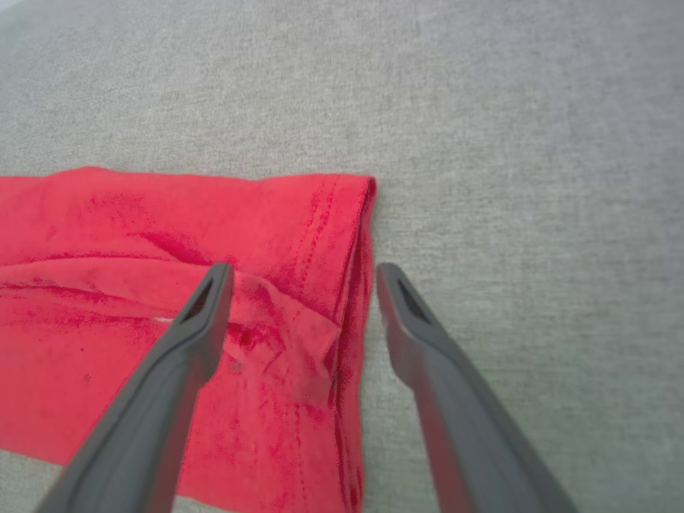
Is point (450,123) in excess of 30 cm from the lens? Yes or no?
no

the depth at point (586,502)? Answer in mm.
110 mm

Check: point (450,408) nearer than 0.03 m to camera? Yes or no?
no

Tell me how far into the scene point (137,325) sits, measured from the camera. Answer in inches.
5.9 in

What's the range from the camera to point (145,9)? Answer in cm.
24.4 cm

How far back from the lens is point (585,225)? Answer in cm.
13.2 cm

